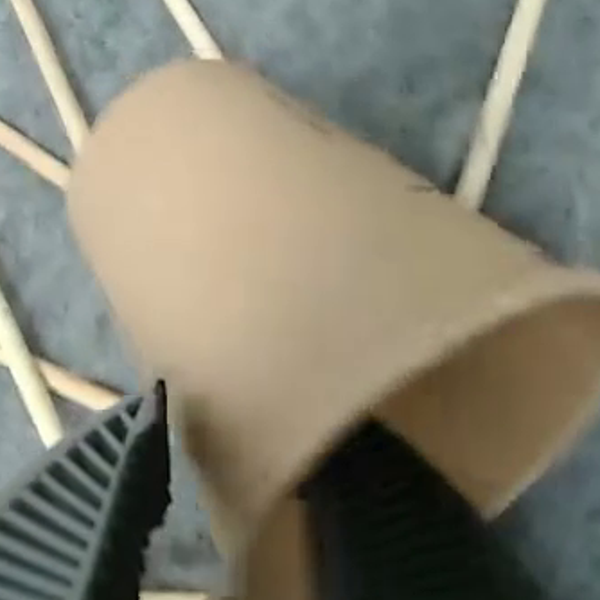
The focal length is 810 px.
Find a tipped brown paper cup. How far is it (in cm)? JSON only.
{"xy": [293, 261], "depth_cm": 12.1}
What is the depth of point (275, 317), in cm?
11.9
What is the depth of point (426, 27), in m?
0.19
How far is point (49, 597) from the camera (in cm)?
8.6
